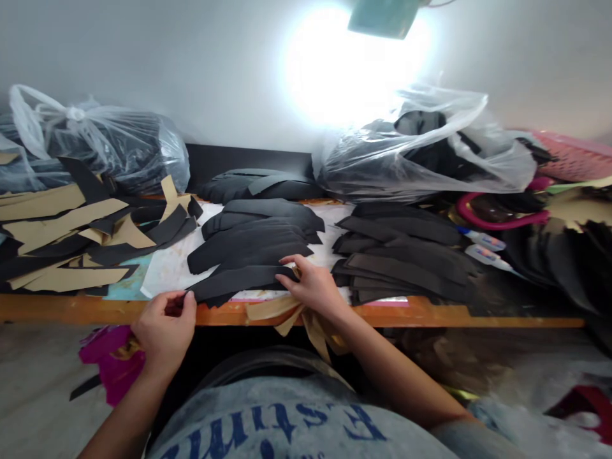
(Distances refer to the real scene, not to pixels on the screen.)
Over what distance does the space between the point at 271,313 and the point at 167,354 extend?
158 mm

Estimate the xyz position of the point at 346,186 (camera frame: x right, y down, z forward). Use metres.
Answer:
(0.081, -0.120, 0.448)

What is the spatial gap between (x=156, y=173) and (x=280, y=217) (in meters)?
0.287

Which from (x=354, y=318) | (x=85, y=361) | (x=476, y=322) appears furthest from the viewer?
(x=85, y=361)

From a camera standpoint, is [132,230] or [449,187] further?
[449,187]

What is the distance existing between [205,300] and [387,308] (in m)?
0.328

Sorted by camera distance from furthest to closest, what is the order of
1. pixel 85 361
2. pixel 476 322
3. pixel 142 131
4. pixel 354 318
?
1. pixel 85 361
2. pixel 476 322
3. pixel 142 131
4. pixel 354 318

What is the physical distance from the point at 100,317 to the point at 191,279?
156 mm

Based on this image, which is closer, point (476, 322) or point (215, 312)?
point (215, 312)

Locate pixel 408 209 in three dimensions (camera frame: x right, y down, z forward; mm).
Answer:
(233, -63, 530)

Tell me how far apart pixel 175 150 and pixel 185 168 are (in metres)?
0.049

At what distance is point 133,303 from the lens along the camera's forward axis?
0.287 meters

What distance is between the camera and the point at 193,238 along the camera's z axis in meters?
0.376

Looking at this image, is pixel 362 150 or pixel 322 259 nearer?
pixel 362 150

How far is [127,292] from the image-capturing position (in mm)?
293

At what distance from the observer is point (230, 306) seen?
0.327 metres

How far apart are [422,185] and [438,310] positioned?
1.031 ft

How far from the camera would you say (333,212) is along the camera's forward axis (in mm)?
504

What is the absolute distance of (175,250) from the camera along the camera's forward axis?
35.4cm

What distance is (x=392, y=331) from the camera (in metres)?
1.152

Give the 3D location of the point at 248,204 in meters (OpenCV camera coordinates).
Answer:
(-0.125, -0.073, 0.417)

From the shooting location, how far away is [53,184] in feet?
0.977

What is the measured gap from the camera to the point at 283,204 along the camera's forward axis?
0.451 meters
